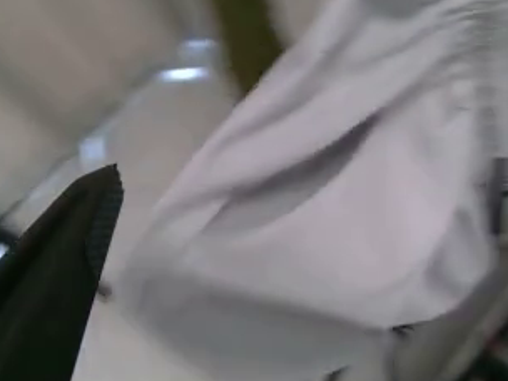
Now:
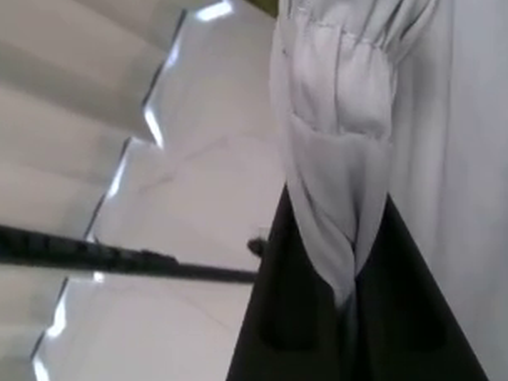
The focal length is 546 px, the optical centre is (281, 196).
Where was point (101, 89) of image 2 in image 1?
[59, 103]
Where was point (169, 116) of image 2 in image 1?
[112, 147]
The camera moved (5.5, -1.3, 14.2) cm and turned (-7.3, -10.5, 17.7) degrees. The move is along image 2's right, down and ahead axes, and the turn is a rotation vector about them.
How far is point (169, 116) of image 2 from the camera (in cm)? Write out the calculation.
Match in image 1: (112, 147)
Lens distortion: small
Without the rotation = (112, 147) rotated by (7.3, 10.5, -17.7) degrees = (197, 118)
Parallax in x = 197 − 169 = 28 px
Pixels from centre = 197 − 281 = -84 px
Depth = (focal length × move right − pixels from centre × move ahead) / parallax = (546 × 5.5 − (-84) × 14.2) / 28 = (3003 − (-1192.8)) / 28 = 4195.8 / 28 = 149.8 cm
